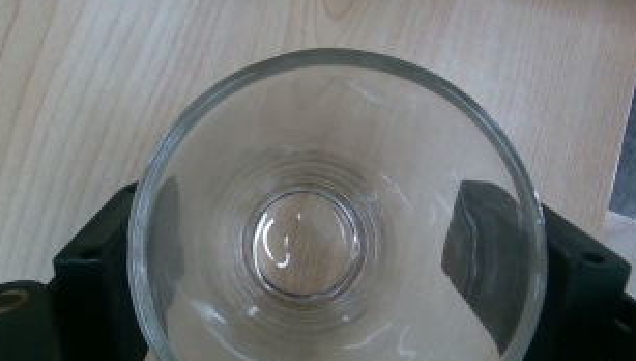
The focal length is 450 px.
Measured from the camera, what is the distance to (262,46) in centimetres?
18.3

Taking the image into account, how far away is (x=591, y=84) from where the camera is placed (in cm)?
19.4

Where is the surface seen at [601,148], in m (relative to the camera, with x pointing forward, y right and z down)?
(0.192, 0.113, -0.013)

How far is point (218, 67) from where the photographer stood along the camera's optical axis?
181 millimetres

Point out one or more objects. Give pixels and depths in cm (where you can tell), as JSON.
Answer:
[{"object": "bench", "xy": [94, 59], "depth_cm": 17.6}, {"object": "clear glass", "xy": [336, 245]}]

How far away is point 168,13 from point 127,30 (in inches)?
0.72

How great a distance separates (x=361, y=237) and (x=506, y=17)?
111mm

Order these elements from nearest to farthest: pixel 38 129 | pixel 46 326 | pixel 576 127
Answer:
pixel 46 326, pixel 38 129, pixel 576 127

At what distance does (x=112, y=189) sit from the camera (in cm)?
17.1

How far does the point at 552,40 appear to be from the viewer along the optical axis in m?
0.195

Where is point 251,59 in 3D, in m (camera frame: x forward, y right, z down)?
(0.182, -0.027, -0.049)

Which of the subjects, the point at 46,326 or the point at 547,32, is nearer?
the point at 46,326

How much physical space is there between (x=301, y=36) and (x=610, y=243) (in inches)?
7.34

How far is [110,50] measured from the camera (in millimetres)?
177

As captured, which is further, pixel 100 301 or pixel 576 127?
pixel 576 127

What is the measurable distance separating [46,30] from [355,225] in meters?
0.148

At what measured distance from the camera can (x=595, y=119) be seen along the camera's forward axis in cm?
19.3

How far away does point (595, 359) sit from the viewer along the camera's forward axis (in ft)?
0.259
